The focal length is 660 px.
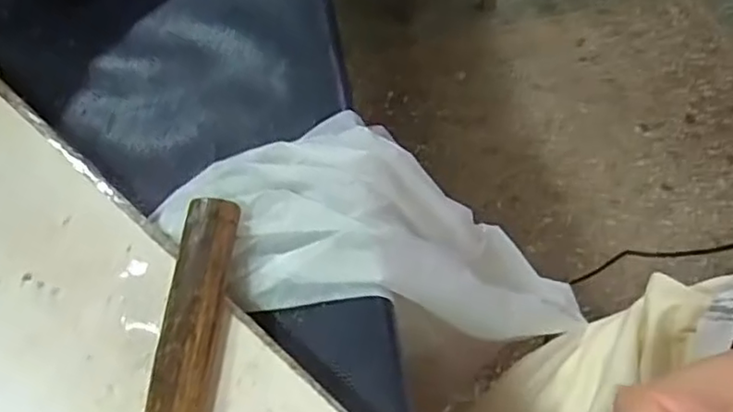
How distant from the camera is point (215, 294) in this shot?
29.0 cm

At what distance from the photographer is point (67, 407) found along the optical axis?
0.927 feet

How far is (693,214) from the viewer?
3.706ft

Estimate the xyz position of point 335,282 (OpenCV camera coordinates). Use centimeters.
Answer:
(-1.5, 3.7, 31.7)

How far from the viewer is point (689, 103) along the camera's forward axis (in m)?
1.232

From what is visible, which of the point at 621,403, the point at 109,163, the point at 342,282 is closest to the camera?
the point at 621,403

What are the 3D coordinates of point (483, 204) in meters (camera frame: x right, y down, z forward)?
(0.203, -0.002, 1.138)

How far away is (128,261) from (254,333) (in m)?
0.076

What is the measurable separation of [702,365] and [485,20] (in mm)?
1138

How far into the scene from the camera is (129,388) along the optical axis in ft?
0.933

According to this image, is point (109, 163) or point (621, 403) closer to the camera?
point (621, 403)

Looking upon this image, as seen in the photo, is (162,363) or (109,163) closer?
(162,363)

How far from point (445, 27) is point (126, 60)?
3.747 feet

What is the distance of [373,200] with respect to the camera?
34.0cm

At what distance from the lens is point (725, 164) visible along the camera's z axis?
3.845 feet

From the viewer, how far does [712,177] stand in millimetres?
1164

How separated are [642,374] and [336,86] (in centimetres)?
24.5

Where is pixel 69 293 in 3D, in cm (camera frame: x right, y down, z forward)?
(-14.1, 4.1, 31.2)

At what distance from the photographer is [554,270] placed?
1090 millimetres

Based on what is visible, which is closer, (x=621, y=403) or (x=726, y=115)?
(x=621, y=403)

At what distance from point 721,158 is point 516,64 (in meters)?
0.411

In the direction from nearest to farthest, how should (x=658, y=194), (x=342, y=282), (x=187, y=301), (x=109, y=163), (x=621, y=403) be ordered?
1. (x=621, y=403)
2. (x=187, y=301)
3. (x=342, y=282)
4. (x=109, y=163)
5. (x=658, y=194)

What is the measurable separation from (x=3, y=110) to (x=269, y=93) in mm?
151
